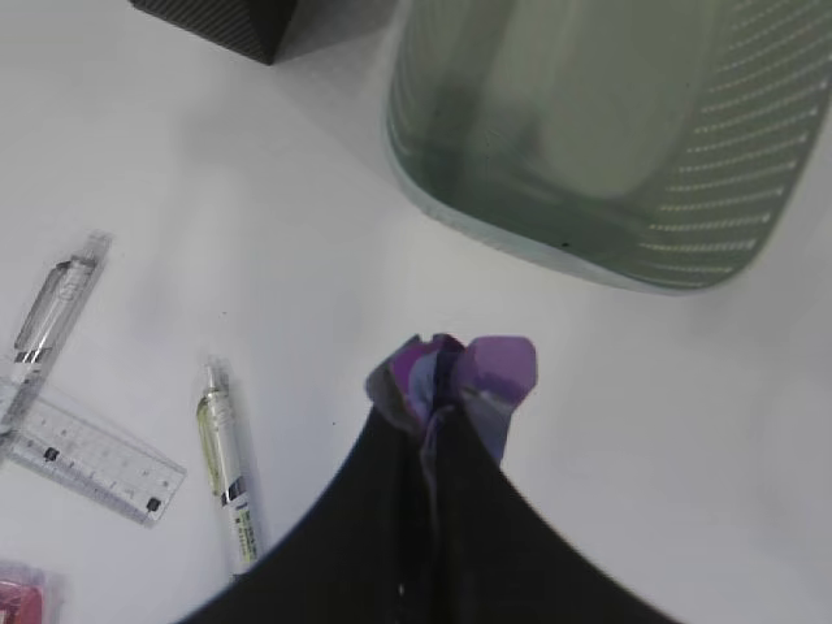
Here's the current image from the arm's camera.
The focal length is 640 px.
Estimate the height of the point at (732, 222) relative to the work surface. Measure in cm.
6.7 cm
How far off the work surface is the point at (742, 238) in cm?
8.0 cm
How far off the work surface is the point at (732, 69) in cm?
2.1 cm
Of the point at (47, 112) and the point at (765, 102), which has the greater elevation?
The point at (765, 102)
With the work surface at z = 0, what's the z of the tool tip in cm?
18.7 cm
